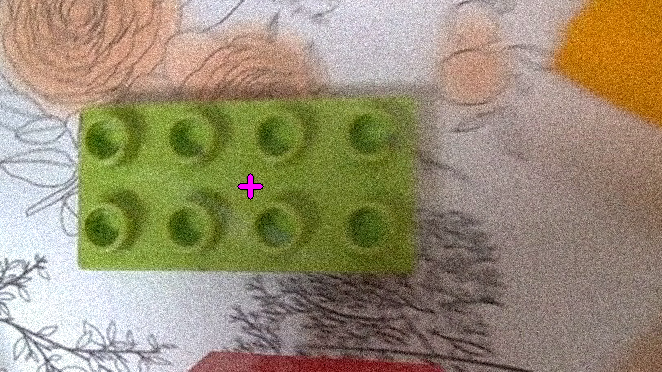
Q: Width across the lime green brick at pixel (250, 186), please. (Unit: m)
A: 0.031 meters
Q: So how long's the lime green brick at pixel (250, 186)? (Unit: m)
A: 0.063 meters
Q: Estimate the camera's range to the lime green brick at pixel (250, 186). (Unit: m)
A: 0.115 meters
